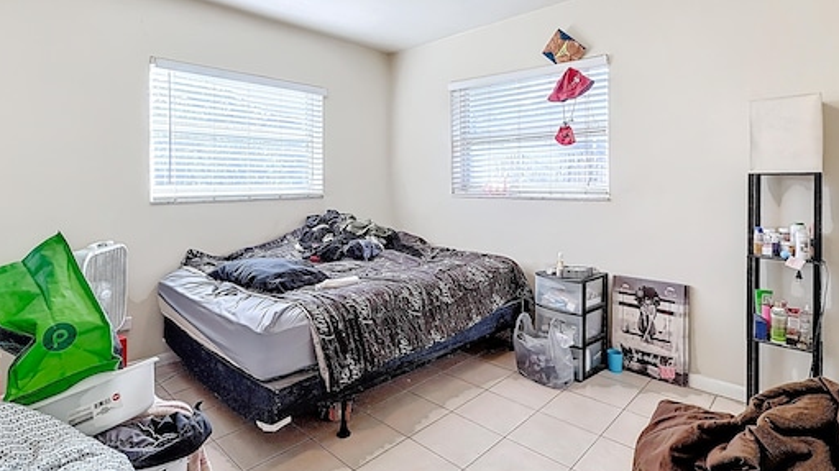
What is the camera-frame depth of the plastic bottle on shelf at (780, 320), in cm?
218.2
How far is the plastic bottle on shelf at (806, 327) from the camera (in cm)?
217.4
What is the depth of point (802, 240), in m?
2.080
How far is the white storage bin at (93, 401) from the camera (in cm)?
122.5
